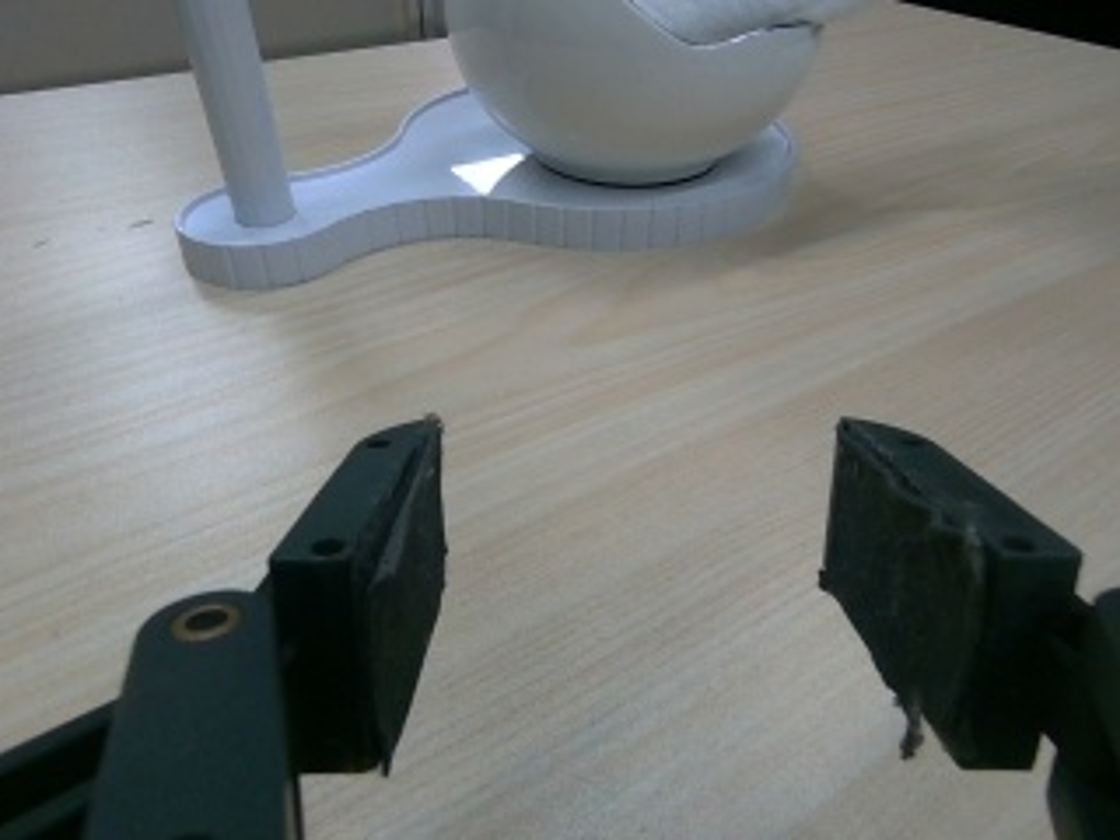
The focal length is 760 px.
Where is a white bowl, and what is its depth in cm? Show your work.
Position in the image: (631, 106)
Opposite edges: (474, 92), (792, 92)
Size in the image = 792 - 474 = 318 px
Physical size ~ 11.0 cm
Depth = focal length * physical size / size in the image = 760 * 11.0 / 318 = 26.3 cm
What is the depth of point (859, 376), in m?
0.22
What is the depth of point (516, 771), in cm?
12.6
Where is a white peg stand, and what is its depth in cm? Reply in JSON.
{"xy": [449, 183], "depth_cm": 28.0}
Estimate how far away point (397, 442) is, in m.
0.09
